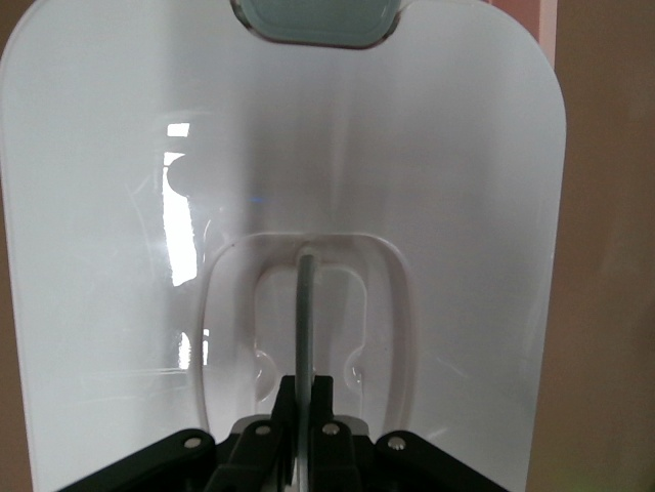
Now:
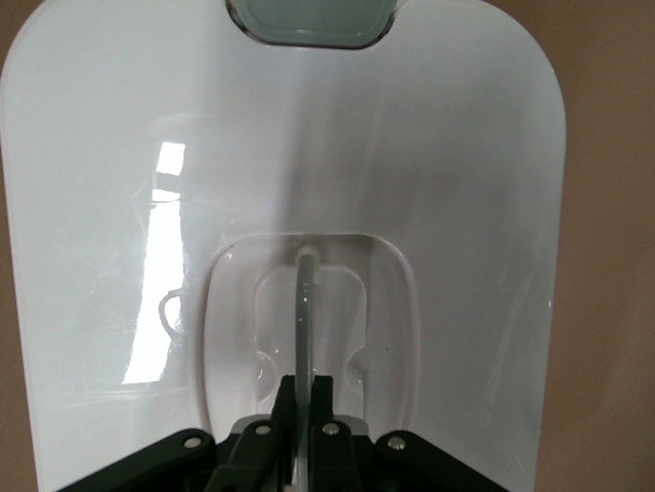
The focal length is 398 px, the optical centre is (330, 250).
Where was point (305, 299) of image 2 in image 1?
moved
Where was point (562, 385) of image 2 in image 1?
[566, 246]
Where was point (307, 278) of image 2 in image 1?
moved
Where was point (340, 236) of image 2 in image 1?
moved
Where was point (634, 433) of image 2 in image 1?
[630, 287]
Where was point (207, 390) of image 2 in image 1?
moved
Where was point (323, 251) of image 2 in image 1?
moved
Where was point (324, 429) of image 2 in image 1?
on the gripper
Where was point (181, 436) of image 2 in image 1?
on the gripper
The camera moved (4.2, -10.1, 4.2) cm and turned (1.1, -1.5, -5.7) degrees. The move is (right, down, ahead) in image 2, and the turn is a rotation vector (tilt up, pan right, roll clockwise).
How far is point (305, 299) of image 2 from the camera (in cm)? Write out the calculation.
Match in image 1: it moved, so can't triangulate
Depth ~ 17.1 cm
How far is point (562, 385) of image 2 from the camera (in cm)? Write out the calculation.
Match in image 1: (566, 246)
Lens distortion: small
Without the rotation = (566, 246) rotated by (-1.1, 1.5, 5.7) degrees = (579, 278)
Disparity in y = 278 - 385 = -107 px
Pixels from centre = 278 - 250 = 28 px
Depth = (focal length * move down - pixels from centre * move ahead) / disparity = (398 * (-10.1) - 28 * 4.2) / (-107) = (-4019.8 - 117.6) / (-107) = -4137.4 / (-107) = 38.7 cm
